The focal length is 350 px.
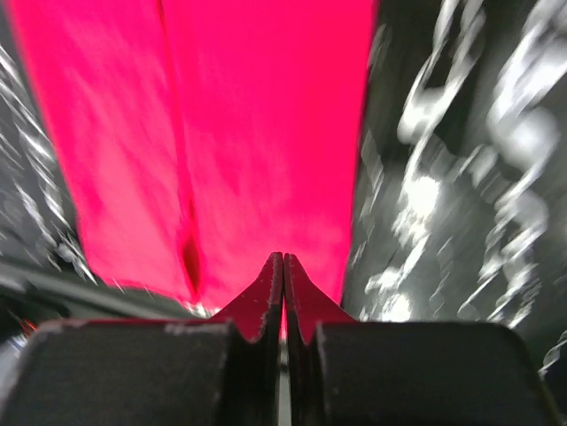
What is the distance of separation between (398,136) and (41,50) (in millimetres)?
233

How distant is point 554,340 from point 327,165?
0.528ft

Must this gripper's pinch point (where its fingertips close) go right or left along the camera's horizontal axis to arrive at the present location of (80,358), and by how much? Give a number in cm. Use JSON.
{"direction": "left", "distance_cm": 1.7}

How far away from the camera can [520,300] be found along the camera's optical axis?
0.189 metres

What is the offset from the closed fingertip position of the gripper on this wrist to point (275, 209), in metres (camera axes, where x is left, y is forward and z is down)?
(0.005, 0.067, -0.024)

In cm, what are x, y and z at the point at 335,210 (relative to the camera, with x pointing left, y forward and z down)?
(-2.8, 20.4, -0.4)

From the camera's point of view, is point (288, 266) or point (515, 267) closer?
point (288, 266)

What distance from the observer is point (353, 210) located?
0.202 meters

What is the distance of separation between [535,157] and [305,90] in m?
0.113

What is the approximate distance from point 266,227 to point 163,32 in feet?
0.415

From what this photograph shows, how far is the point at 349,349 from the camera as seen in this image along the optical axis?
3.2 cm

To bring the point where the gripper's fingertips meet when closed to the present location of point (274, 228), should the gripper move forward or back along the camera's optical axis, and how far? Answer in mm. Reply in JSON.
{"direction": "forward", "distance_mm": 75}

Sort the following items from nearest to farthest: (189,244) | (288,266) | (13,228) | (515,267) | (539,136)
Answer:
(288,266) < (539,136) < (515,267) < (189,244) < (13,228)

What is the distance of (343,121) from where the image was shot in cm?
17.9

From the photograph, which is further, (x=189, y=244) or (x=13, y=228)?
(x=13, y=228)

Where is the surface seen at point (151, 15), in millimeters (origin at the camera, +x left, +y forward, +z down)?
(74, 186, -109)

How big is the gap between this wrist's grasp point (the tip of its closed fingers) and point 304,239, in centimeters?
7.1

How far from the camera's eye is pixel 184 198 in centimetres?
23.7

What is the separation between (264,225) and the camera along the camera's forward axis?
0.739ft

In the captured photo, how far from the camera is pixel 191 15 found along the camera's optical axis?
0.179 metres

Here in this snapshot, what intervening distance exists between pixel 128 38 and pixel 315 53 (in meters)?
0.111

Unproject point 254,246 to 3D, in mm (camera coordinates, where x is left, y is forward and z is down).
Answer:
(22, 237, 20)

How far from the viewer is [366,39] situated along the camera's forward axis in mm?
159

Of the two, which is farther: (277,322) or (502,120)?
(502,120)

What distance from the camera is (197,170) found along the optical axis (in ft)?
0.733

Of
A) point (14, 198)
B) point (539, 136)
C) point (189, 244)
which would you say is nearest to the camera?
point (539, 136)

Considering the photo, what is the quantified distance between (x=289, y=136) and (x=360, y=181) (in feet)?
0.152
